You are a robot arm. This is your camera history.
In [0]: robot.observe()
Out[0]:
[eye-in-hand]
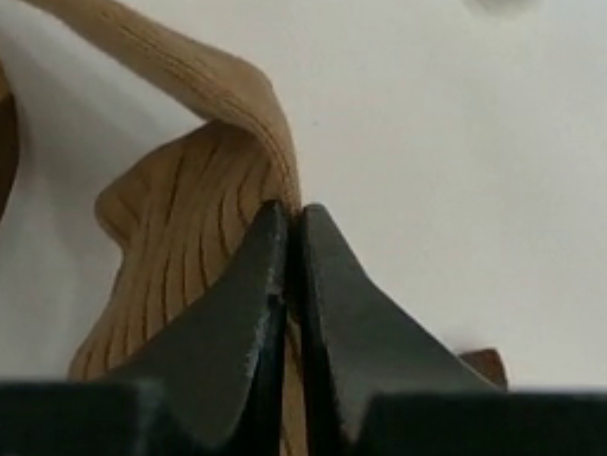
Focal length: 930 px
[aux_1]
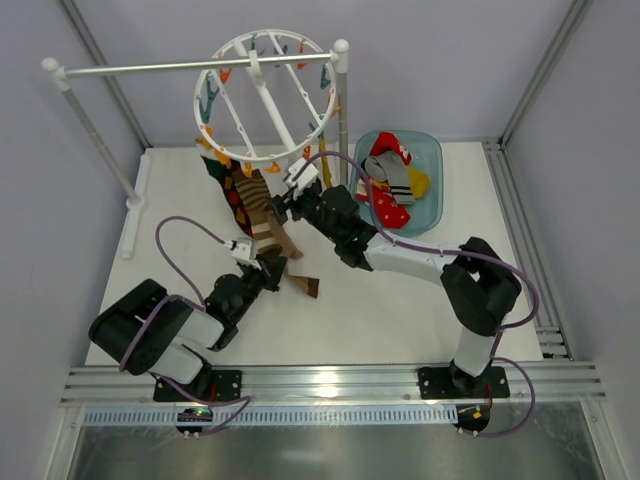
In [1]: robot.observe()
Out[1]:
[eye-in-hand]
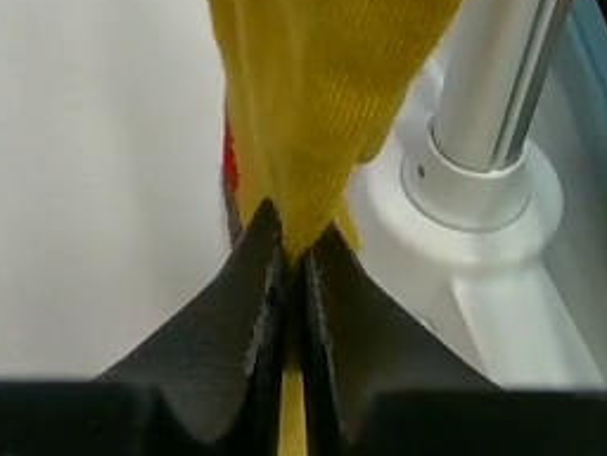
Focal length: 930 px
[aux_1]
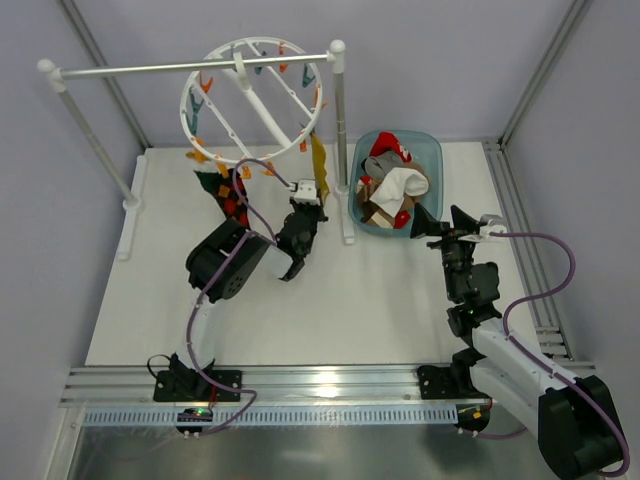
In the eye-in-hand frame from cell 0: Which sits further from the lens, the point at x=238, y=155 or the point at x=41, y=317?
point at x=41, y=317
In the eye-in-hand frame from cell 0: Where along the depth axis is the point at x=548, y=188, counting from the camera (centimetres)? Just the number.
28.7
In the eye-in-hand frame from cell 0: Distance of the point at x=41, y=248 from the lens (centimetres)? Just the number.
21.8
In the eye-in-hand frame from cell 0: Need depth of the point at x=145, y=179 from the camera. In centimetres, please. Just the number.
19.2
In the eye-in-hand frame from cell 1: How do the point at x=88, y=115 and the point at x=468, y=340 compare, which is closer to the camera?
point at x=468, y=340
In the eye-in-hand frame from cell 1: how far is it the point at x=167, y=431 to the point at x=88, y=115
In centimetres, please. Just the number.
25.9
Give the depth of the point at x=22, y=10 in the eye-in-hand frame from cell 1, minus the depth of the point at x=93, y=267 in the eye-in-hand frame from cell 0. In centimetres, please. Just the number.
9.2
